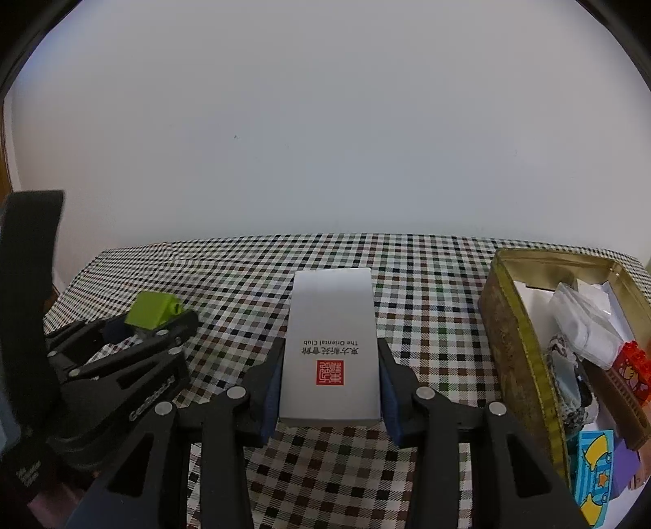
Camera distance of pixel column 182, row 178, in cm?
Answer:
I'd say 29 cm.
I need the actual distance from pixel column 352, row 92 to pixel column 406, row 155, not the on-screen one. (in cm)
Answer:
Just about 9 cm.
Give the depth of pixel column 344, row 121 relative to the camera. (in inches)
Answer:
9 in from the camera.
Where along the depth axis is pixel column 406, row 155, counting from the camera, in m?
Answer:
About 0.23 m from the camera.
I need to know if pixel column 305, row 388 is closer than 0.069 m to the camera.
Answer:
no
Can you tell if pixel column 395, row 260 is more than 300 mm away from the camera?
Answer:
no
